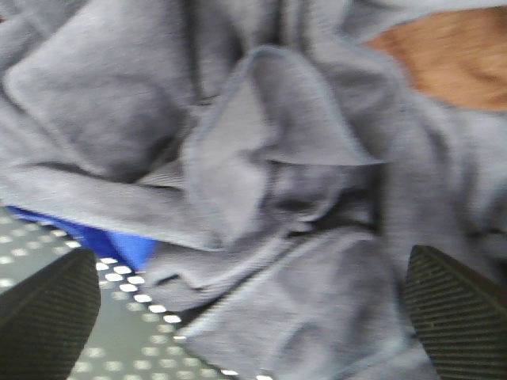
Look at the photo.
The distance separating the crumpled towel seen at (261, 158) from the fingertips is 3.4 inches.
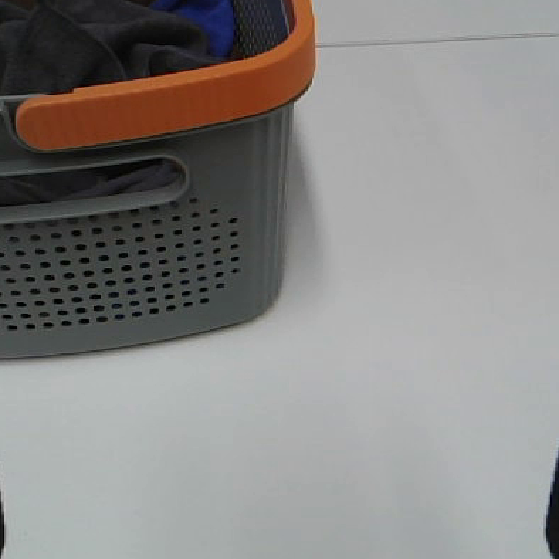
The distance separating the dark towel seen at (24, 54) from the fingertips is 16.2 inches.
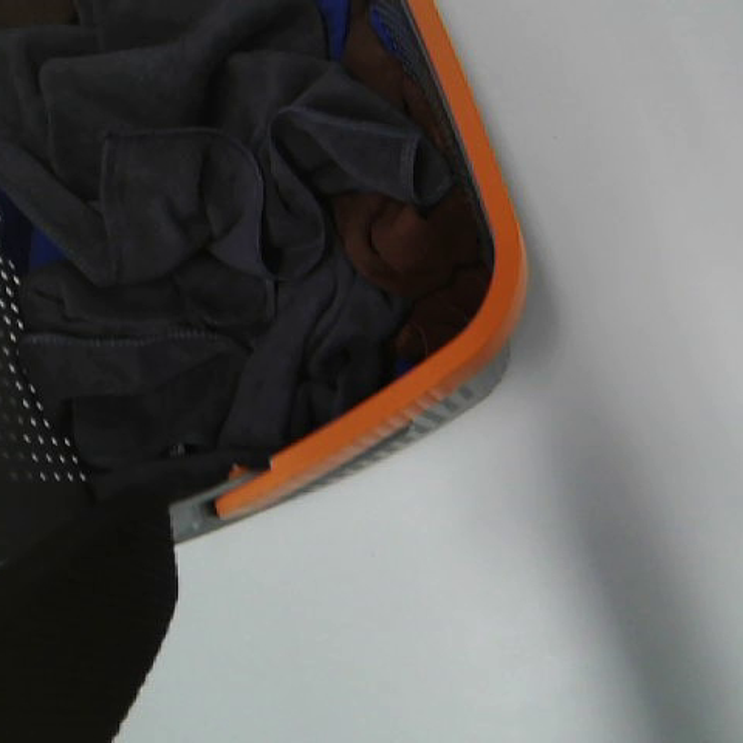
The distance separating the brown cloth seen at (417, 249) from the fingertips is 10.3 inches.
